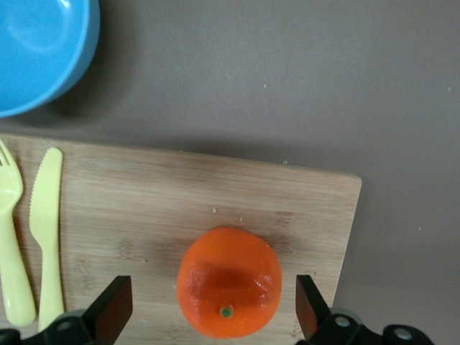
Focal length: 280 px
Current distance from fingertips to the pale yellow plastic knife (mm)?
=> 146 mm
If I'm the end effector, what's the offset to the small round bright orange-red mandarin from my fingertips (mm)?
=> right: 9 mm / down: 5 mm / forward: 9 mm
